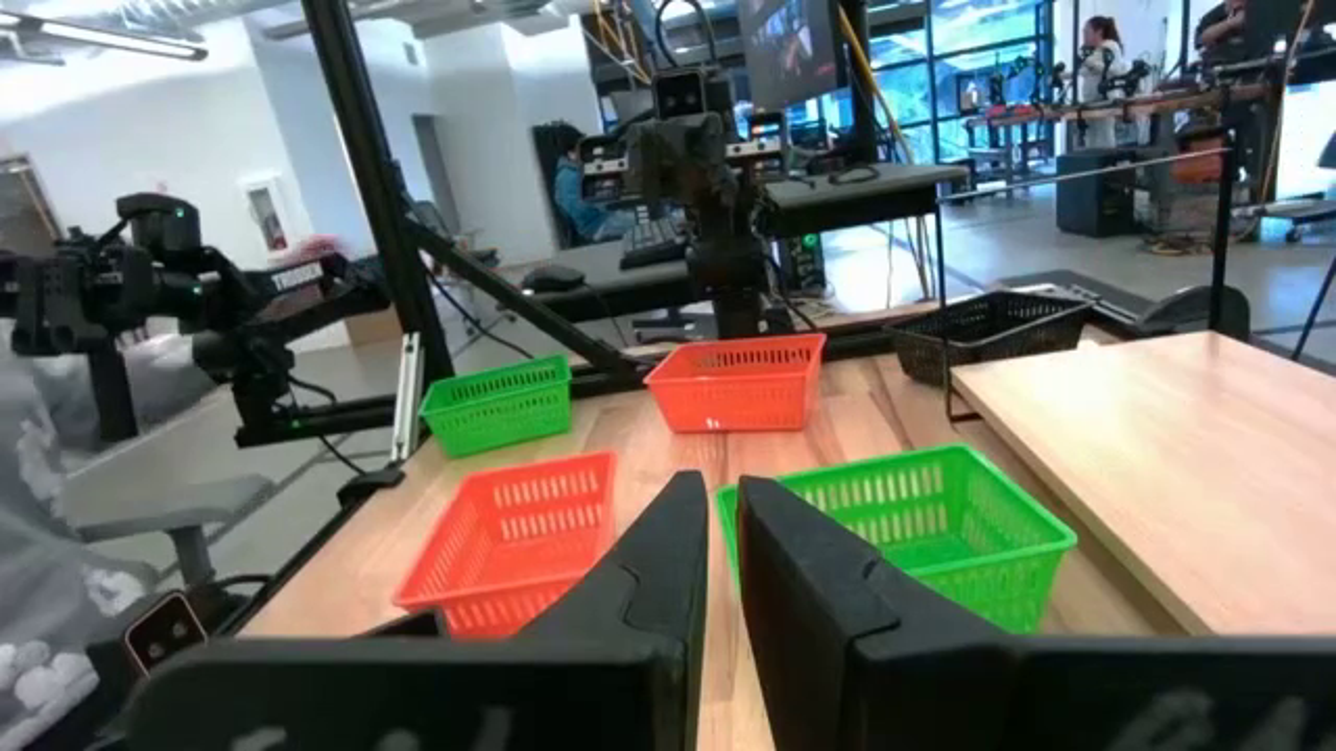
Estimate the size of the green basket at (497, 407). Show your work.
Actual size: about 14.0 cm
Edge pixels: (428, 423), (569, 392)
Size in the image = sqrt((569 - 428)^2 + (423 - 392)^2) = 144 px
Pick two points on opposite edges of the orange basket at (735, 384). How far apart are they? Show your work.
Actual size: about 15.0 cm
Edge pixels: (648, 387), (817, 381)
Size in the image = sqrt((817 - 648)^2 + (387 - 381)^2) = 169 px
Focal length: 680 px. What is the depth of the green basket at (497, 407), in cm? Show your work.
Distance = focal length * actual size / size in the image = 680 * 14.0 / 144 = 66.1 cm
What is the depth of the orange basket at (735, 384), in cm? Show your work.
Distance = focal length * actual size / size in the image = 680 * 15.0 / 169 = 60.4 cm
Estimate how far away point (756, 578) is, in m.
0.093
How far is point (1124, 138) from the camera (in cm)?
401.7
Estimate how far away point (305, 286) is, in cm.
87.1
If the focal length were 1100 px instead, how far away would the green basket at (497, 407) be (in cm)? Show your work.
Distance = focal length * actual size / size in the image = 1100 * 14.0 / 144 = 106.9 cm
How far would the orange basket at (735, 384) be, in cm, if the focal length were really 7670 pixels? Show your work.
Distance = focal length * actual size / size in the image = 7670 * 15.0 / 169 = 680.8 cm
